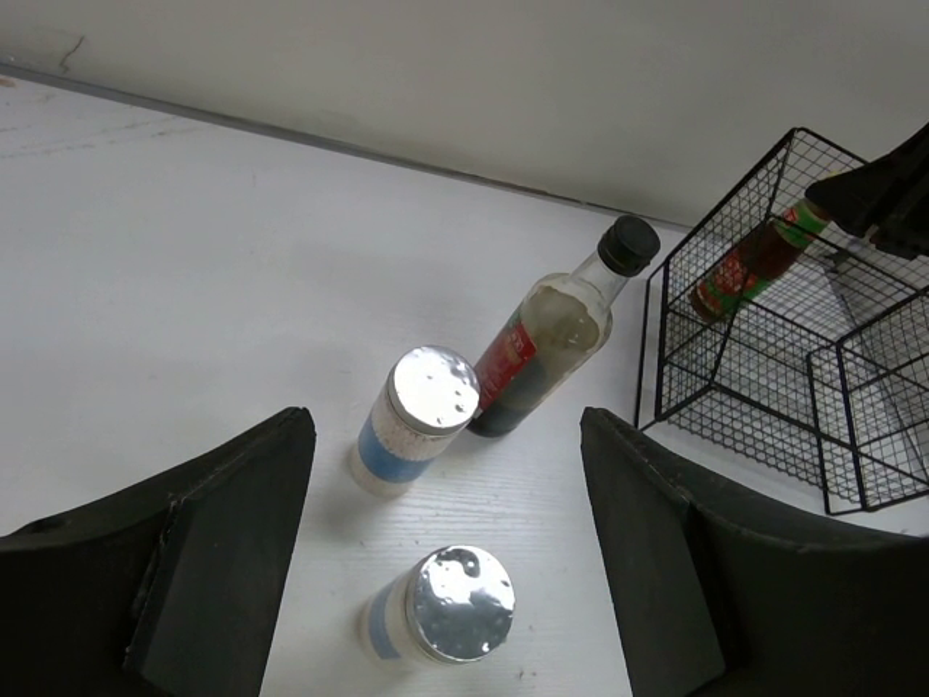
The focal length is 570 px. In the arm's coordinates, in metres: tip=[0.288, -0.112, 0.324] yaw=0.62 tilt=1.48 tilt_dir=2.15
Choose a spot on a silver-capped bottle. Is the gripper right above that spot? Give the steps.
Silver-capped bottle: pixel (443, 613)
Where the gripper would land: (314, 610)
Error right in the image ≈ 0.050 m
Error up in the image ≈ -0.021 m
Image right, in the arm's axes = (cos(yaw), sin(yaw)) = (cos(0.62), sin(0.62)) = (0.814, 0.581)
Image up, in the arm's axes = (-sin(yaw), cos(yaw)) = (-0.581, 0.814)
Move = error right * image right + error up * image up = 0.050 * (0.814, 0.581) + (-0.021) * (-0.581, 0.814) = (0.053, 0.012) m
New position = tip + move = (0.288, -0.112) + (0.053, 0.012) = (0.341, -0.100) m
Distance to move = sqrt(0.053^2 + 0.012^2) = 0.054 m
Lined up (within 0.02 m)? 0.054 >= 0.02, so no
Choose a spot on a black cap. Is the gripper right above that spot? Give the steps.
Black cap: pixel (630, 243)
Where the gripper would land: (314, 610)
Error right in the image ≈ 0.127 m
Error up in the image ≈ 0.160 m
Image right, in the arm's axes = (cos(yaw), sin(yaw)) = (cos(0.62), sin(0.62)) = (0.814, 0.581)
Image up, in the arm's axes = (-sin(yaw), cos(yaw)) = (-0.581, 0.814)
Move = error right * image right + error up * image up = 0.127 * (0.814, 0.581) + 0.160 * (-0.581, 0.814) = (0.010, 0.204) m
New position = tip + move = (0.288, -0.112) + (0.010, 0.204) = (0.298, 0.092) m
Distance to move = sqrt(0.010^2 + 0.204^2) = 0.204 m
Lined up (within 0.02 m)? 0.204 >= 0.02, so no
